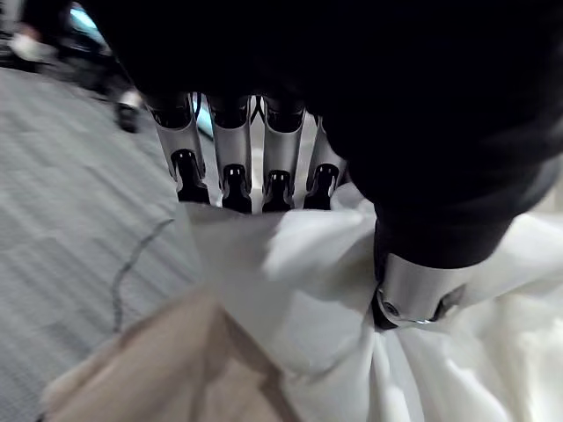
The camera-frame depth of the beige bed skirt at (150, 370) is 0.133m.
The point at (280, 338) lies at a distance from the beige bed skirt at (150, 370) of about 0.076m.
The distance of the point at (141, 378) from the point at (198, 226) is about 0.082m.
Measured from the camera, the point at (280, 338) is 0.106m away.
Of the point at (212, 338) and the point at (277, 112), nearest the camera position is the point at (277, 112).
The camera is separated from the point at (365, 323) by 0.106m.
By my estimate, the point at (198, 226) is 0.120m from the camera.
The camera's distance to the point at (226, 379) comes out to 0.127m.
